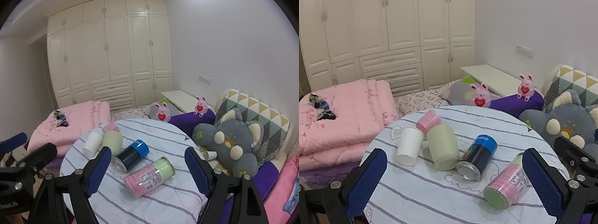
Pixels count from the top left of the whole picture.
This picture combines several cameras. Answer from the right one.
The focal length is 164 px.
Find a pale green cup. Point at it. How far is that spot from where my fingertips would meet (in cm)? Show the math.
Where the fingertips would meet: pixel (453, 145), depth ≈ 13.1 cm
Pale green cup: pixel (443, 151), depth ≈ 37.5 cm
Ahead = object depth − fingertip depth = 37.5 − 13.1 = 24.4 cm
Right of the fingertips ≈ -2.2 cm
Down from the fingertips ≈ 8.1 cm
Straight-line distance = √(ahead² + right² + down²) = √(24.4² + (-2.2)² + 8.1²) = 25.8 cm
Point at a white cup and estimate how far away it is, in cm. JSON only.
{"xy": [409, 149], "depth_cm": 38.8}
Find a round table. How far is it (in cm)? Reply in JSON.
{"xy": [446, 214], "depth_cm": 27.8}
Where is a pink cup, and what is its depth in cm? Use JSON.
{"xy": [428, 121], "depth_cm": 49.3}
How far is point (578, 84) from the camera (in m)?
0.81
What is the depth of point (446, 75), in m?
2.27
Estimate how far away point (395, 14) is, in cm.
164.5
